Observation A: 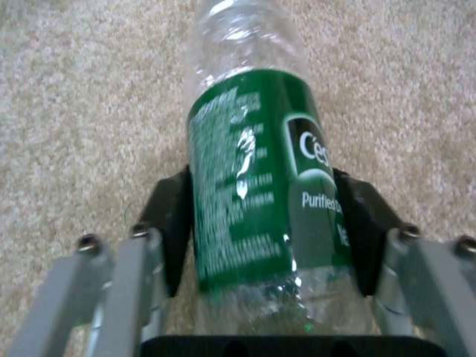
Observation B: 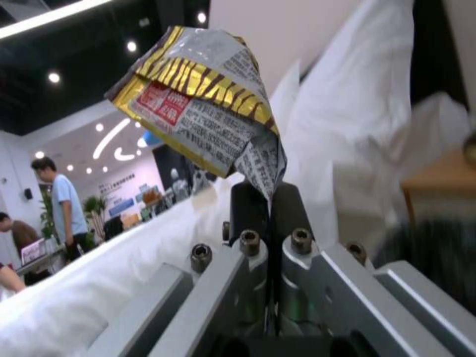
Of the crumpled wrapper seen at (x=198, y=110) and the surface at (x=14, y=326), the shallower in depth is the crumpled wrapper seen at (x=198, y=110).
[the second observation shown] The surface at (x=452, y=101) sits 0.709 m from the camera.
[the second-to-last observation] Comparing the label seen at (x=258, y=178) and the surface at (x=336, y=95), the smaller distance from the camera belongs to the label seen at (x=258, y=178).
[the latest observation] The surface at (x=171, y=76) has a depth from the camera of 0.131 m.
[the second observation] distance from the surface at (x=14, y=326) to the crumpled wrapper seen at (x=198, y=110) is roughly 0.563 m
